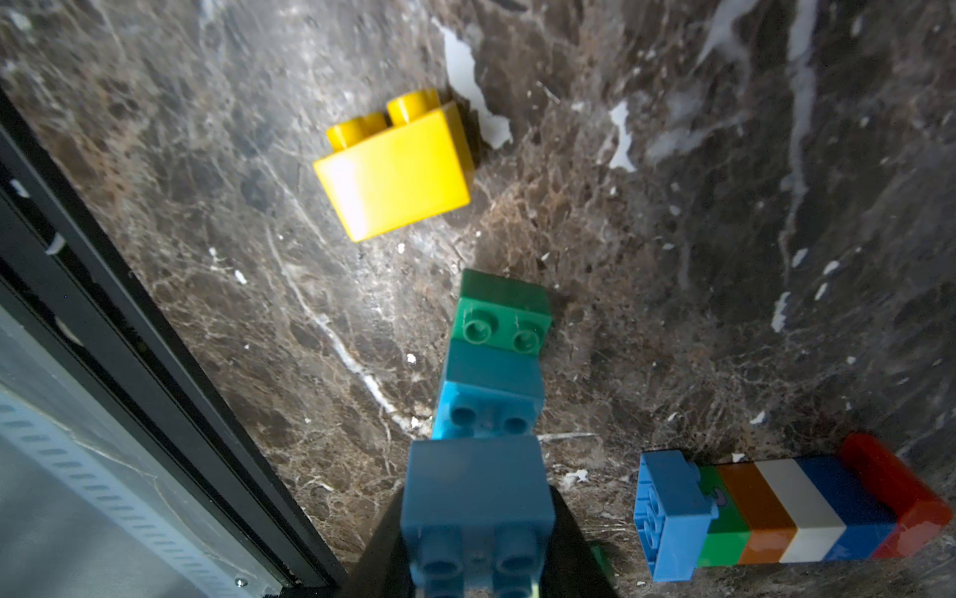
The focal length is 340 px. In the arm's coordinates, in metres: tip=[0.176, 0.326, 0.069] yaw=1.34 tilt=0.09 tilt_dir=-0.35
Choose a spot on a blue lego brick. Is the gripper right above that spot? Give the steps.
Blue lego brick: pixel (475, 482)
Spot straight below the gripper: (475, 498)
Gap right in the image ≈ 0.000 m
Gap up in the image ≈ 0.024 m
Image right, in the arm's axes = (cos(yaw), sin(yaw)) = (cos(1.34), sin(1.34)) = (0.229, 0.973)
Image up, in the arm's axes = (-sin(yaw), cos(yaw)) = (-0.973, 0.229)
Move = gap right × image right + gap up × image up = 0.000 × (0.229, 0.973) + 0.024 × (-0.973, 0.229) = (-0.023, 0.005) m
New position = tip + move = (0.176, 0.326) + (-0.023, 0.005) = (0.153, 0.331) m
Length of the move = √((-0.023)² + 0.005²) = 0.024 m
Lined up (within 0.02 m)? 0.024 ≥ 0.02, so no
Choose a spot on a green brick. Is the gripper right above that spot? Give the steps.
Green brick: pixel (500, 315)
Spot straight below the gripper: (475, 498)
Gap right in the image ≈ 0.008 m
Gap up in the image ≈ 0.034 m
Image right, in the arm's axes = (cos(yaw), sin(yaw)) = (cos(1.34), sin(1.34)) = (0.229, 0.973)
Image up, in the arm's axes = (-sin(yaw), cos(yaw)) = (-0.973, 0.229)
Move = gap right × image right + gap up × image up = 0.008 × (0.229, 0.973) + 0.034 × (-0.973, 0.229) = (-0.031, 0.016) m
New position = tip + move = (0.176, 0.326) + (-0.031, 0.016) = (0.145, 0.342) m
Length of the move = √((-0.031)² + 0.016²) = 0.035 m
Lined up (within 0.02 m)? 0.035 ≥ 0.02, so no
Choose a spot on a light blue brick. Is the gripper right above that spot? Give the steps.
Light blue brick: pixel (489, 394)
Spot straight below the gripper: (475, 498)
Gap right in the image ≈ 0.004 m
Gap up in the image ≈ 0.019 m
Image right, in the arm's axes = (cos(yaw), sin(yaw)) = (cos(1.34), sin(1.34)) = (0.229, 0.973)
Image up, in the arm's axes = (-sin(yaw), cos(yaw)) = (-0.973, 0.229)
Move = gap right × image right + gap up × image up = 0.004 × (0.229, 0.973) + 0.019 × (-0.973, 0.229) = (-0.018, 0.008) m
New position = tip + move = (0.176, 0.326) + (-0.018, 0.008) = (0.158, 0.334) m
Length of the move = √((-0.018)² + 0.008²) = 0.01970 m
Lined up (within 0.02 m)? 0.01970 < 0.02, so yes
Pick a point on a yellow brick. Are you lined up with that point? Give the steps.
Yellow brick: pixel (395, 165)
Spot straight below the gripper: (475, 498)
Gap right in the image ≈ -0.019 m
Gap up in the image ≈ 0.079 m
Image right, in the arm's axes = (cos(yaw), sin(yaw)) = (cos(1.34), sin(1.34)) = (0.229, 0.973)
Image up, in the arm's axes = (-sin(yaw), cos(yaw)) = (-0.973, 0.229)
Move = gap right × image right + gap up × image up = -0.019 × (0.229, 0.973) + 0.079 × (-0.973, 0.229) = (-0.081, 0.000) m
New position = tip + move = (0.176, 0.326) + (-0.081, 0.000) = (0.095, 0.326) m
Length of the move = √((-0.081)² + 0.000²) = 0.081 m
Lined up (within 0.02 m)? 0.081 ≥ 0.02, so no
